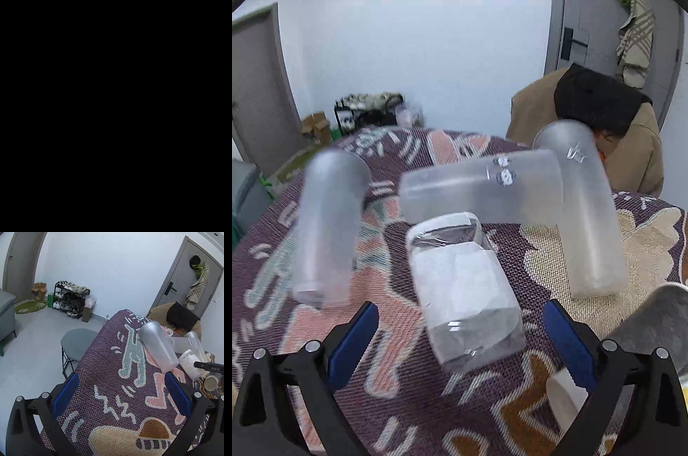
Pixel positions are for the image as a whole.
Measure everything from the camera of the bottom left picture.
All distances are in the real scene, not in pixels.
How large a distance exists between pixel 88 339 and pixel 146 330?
0.576 metres

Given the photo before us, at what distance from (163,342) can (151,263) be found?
1.535 metres

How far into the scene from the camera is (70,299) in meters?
1.595

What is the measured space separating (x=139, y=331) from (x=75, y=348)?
50.4cm

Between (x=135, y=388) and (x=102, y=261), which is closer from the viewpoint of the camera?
(x=135, y=388)

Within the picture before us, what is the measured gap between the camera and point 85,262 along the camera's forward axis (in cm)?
135.2

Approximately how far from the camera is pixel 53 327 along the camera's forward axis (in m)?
1.430

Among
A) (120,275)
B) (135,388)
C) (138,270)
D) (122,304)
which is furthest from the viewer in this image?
(122,304)

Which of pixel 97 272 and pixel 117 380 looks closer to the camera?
pixel 117 380

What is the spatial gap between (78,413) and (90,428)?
2.9cm

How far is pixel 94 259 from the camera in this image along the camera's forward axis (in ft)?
4.297

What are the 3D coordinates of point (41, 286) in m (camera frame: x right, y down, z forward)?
(-1.578, -1.218, 1.708)

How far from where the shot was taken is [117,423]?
14.3 cm

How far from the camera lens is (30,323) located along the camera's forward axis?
131.4 centimetres

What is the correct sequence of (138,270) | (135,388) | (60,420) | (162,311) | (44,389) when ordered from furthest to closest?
(138,270) → (162,311) → (44,389) → (135,388) → (60,420)

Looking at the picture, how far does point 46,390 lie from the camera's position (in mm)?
788

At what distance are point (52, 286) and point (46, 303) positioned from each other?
0.360 metres

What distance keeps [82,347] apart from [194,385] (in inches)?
27.35

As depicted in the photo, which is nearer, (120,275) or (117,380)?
(117,380)

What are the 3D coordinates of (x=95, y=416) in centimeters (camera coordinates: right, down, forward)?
(-2.9, 11.3, 14.0)

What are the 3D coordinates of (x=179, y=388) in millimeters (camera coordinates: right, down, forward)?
(58, 40, 74)

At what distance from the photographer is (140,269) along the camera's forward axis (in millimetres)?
1272

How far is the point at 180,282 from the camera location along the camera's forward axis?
1.193 meters
